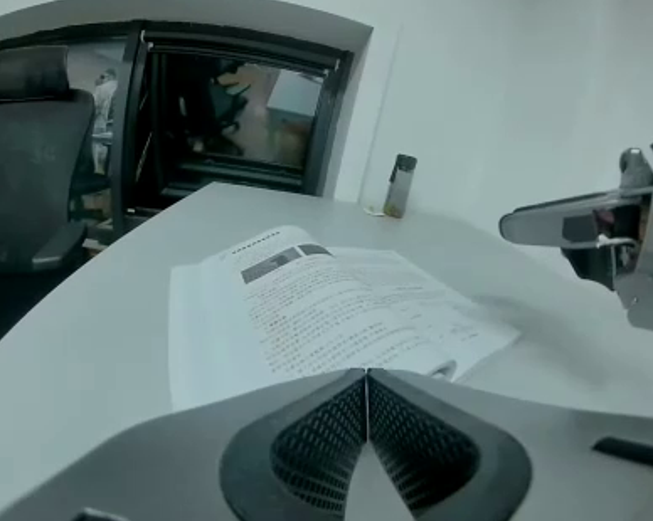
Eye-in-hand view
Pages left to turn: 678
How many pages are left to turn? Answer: 678 pages
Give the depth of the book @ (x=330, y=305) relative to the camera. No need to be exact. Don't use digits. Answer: Twenty centimetres.
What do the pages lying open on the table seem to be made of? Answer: Paper
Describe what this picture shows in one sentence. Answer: An open book with printed pages lies on a white table in front of a gripper, with a small dark-capped container near the wall, a black office chair to the left and a dark-framed window behind.
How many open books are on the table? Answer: One
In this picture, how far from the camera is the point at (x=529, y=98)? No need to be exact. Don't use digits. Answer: Sixty-six centimetres.
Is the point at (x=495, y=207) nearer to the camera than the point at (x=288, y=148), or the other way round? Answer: The point at (x=495, y=207).
